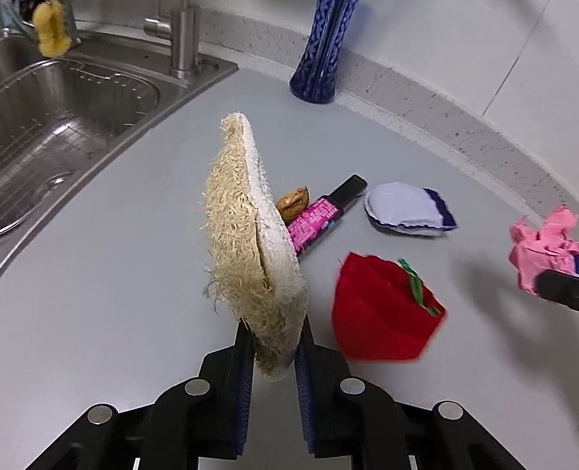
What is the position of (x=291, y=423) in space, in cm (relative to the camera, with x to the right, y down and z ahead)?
(0.3, 11.3, 16.7)

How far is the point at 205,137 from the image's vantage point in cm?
28.6

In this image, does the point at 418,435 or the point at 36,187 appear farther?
the point at 36,187

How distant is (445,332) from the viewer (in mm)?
224

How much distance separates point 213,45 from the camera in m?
0.410

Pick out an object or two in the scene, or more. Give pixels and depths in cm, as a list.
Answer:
- counter [89, 312]: 17.5 cm
- sink [27, 146]: 39.1 cm
- loofah [252, 234]: 8.9 cm

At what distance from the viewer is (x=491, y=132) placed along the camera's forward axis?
32.9 centimetres

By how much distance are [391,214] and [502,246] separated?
0.160 metres

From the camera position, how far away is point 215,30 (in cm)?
39.2

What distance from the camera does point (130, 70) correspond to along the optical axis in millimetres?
352

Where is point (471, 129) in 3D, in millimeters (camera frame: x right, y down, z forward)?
(232, -135, 342)

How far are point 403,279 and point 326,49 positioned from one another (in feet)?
0.837

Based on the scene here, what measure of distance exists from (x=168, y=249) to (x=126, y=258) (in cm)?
3.1

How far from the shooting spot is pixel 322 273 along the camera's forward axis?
0.231m

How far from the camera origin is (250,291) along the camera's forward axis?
0.088 metres

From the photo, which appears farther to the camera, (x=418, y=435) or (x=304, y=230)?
(x=304, y=230)

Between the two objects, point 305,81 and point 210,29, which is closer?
point 305,81

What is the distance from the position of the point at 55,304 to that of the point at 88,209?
82mm
